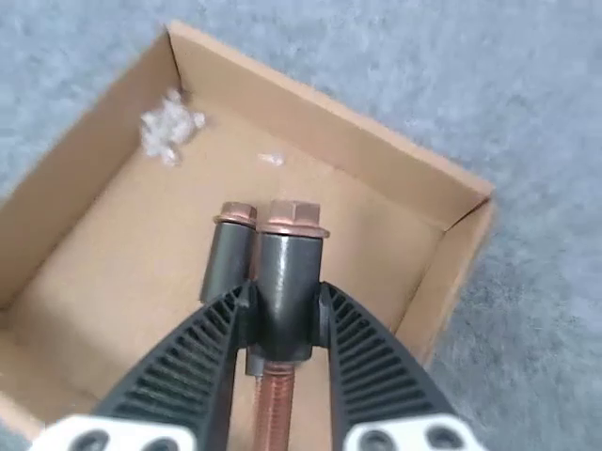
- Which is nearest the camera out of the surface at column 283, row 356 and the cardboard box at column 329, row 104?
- the surface at column 283, row 356
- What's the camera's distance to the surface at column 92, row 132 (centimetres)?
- 18.8 cm
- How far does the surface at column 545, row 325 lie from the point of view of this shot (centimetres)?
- 19.8 cm
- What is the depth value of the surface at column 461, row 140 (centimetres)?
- 22.9 cm
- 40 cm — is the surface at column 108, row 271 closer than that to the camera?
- yes
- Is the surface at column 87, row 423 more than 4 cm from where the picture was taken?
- yes
